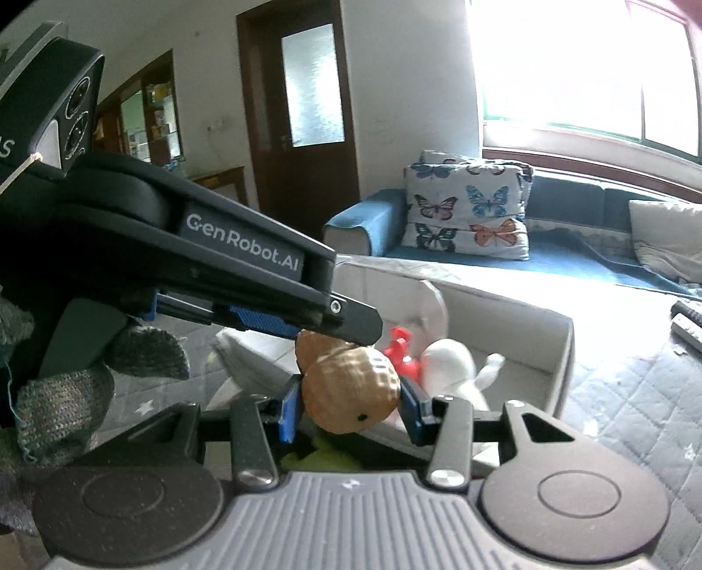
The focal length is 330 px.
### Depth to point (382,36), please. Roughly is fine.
It's roughly 5 ft from the lens.

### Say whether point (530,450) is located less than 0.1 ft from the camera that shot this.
nope

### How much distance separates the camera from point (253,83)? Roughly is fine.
6 ft from the camera.

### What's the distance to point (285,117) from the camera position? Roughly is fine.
About 7 ft from the camera.

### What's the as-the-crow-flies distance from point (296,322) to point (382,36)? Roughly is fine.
approx 7 ft

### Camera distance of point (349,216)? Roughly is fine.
Roughly 4 ft from the viewpoint.

